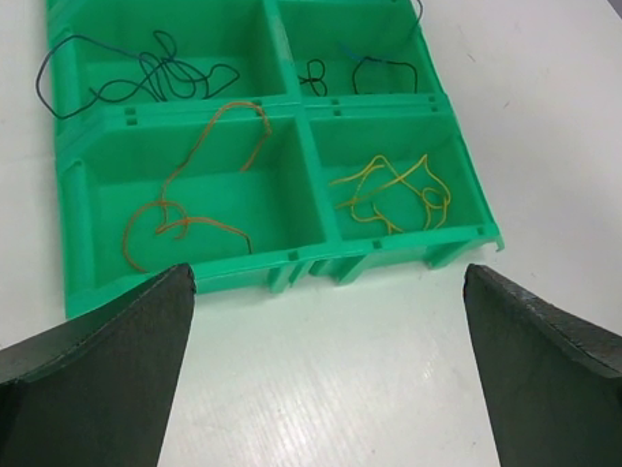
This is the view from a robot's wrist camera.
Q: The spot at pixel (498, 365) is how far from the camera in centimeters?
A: 12 centimeters
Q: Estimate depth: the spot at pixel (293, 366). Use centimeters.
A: 40 centimeters
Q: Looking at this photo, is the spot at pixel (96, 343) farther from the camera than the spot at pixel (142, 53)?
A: no
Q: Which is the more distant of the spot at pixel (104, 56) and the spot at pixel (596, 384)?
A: the spot at pixel (104, 56)
